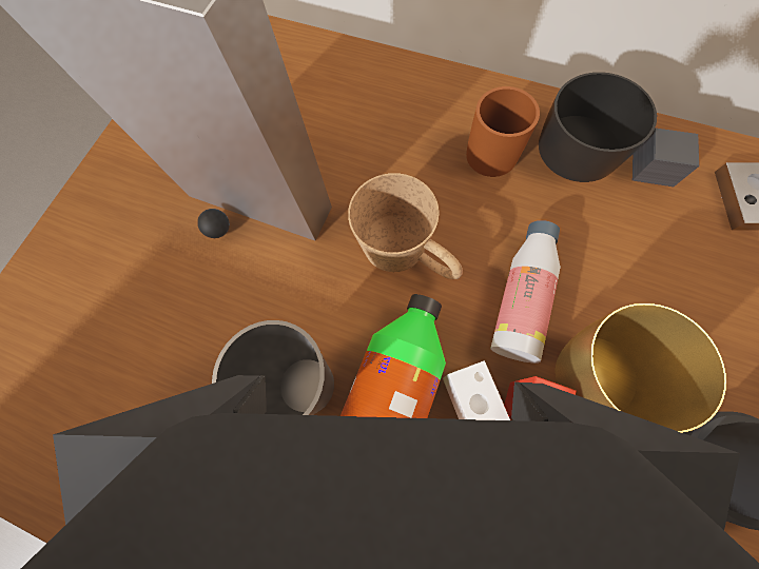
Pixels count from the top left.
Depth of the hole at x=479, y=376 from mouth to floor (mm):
3
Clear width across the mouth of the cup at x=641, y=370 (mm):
89
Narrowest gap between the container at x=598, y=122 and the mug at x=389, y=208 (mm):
154
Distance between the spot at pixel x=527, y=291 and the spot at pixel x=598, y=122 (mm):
253
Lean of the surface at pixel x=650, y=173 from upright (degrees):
0
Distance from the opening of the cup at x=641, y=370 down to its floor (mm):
88
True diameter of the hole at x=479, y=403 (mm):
17
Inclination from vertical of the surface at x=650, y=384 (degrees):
10
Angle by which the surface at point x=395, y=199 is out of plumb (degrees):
7
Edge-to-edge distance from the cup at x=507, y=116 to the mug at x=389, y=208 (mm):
86
